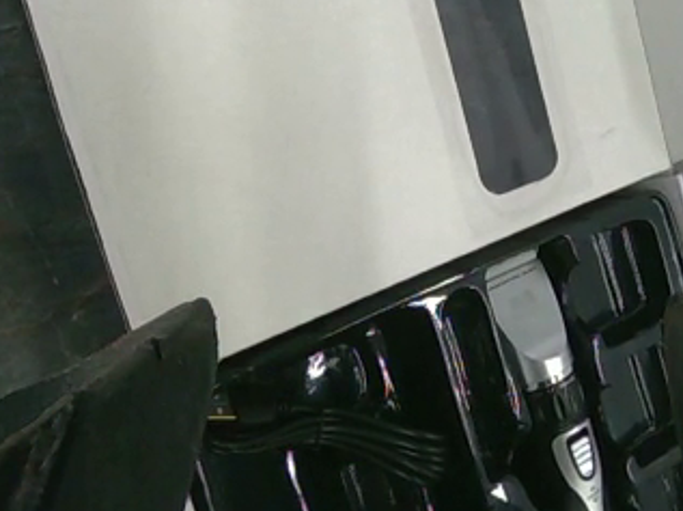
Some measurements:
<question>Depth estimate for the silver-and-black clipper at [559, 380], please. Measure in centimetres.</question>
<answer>36.8</answer>
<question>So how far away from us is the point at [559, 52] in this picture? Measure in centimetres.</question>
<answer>35.5</answer>
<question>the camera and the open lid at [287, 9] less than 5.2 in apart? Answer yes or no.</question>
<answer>No</answer>
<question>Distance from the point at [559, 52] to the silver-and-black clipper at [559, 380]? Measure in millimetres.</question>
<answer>144</answer>
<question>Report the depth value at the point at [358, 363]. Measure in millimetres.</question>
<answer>335</answer>
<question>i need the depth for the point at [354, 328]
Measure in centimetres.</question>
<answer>33.2</answer>
